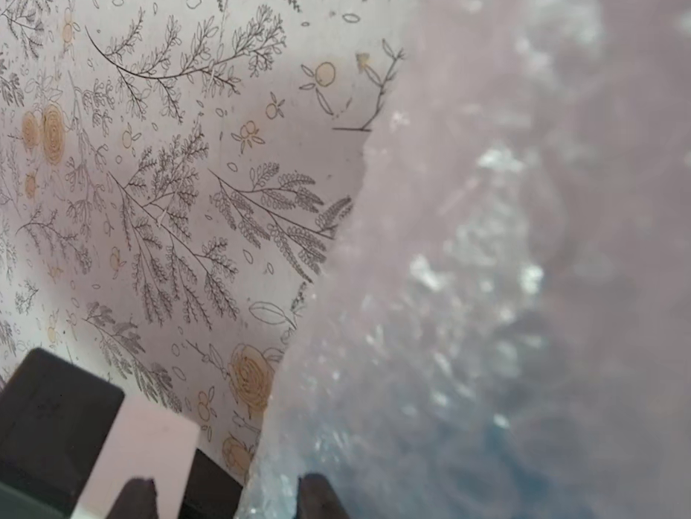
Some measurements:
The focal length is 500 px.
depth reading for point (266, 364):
21.5cm
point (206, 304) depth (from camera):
23.2cm
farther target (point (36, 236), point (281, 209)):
Point (36, 236)
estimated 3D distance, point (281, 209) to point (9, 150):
29.8cm
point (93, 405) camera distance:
10.7cm
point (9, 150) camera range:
35.4cm
